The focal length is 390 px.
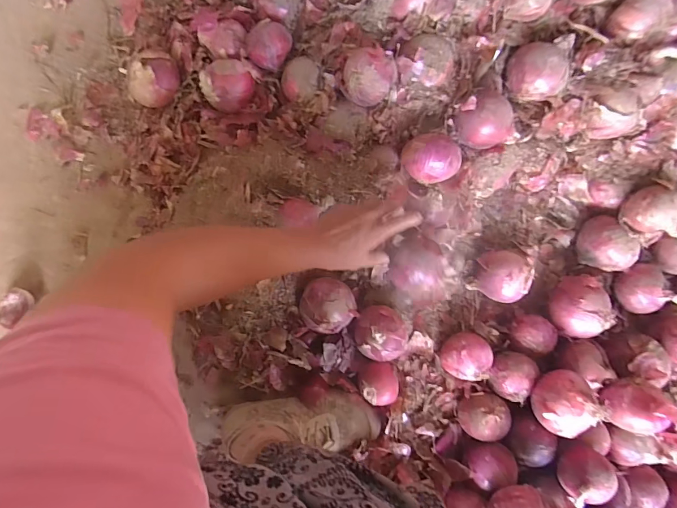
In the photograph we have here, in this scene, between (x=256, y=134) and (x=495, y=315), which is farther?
(x=495, y=315)

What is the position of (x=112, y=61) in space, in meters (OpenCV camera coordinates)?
(-0.404, -0.342, 0.666)

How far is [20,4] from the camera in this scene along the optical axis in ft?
2.142

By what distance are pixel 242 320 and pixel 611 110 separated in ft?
2.183

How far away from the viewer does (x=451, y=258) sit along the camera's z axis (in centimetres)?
62.6

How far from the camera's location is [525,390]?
64.2cm

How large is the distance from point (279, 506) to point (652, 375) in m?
0.672

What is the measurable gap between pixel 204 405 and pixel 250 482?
0.367 meters

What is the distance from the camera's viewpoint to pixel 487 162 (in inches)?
25.47

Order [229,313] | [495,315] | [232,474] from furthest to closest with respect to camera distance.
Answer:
[495,315], [229,313], [232,474]

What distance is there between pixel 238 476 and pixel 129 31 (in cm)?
74.5

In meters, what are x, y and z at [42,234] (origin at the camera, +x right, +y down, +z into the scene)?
(-0.498, -0.033, 0.621)

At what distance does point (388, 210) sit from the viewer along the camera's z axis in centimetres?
53.1

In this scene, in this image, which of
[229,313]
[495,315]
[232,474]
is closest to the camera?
[232,474]

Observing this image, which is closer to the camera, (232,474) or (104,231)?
(232,474)

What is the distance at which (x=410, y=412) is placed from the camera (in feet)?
2.236

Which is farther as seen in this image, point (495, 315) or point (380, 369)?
point (495, 315)

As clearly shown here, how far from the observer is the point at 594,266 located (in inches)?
28.47

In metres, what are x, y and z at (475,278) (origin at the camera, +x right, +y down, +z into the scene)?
(0.233, 0.041, 0.684)

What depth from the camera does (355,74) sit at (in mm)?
582

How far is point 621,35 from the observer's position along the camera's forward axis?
65.3cm

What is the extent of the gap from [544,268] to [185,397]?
0.676m

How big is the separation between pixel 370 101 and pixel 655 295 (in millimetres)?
586
